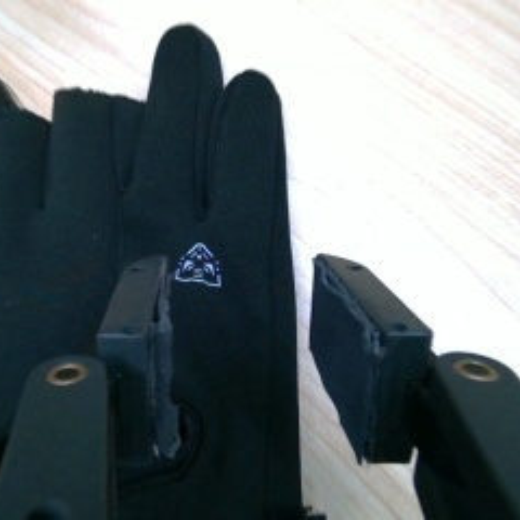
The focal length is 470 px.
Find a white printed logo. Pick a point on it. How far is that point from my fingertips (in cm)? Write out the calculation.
Where the fingertips would meet: at (238, 287), depth: about 11.2 cm
White printed logo: at (200, 265), depth: about 14.4 cm
Forward = object depth - fingertip depth = 14.4 - 11.2 = 3.2 cm
Right of the fingertips: about -0.9 cm
Down from the fingertips: about -0.5 cm
Distance = sqrt(forward^2 + right^2 + down^2) = sqrt(3.2^2 + (-0.9)^2 + (-0.5)^2) = 3.4 cm
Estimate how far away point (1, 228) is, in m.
0.138
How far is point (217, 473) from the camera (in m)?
0.122
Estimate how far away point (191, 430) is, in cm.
12.0
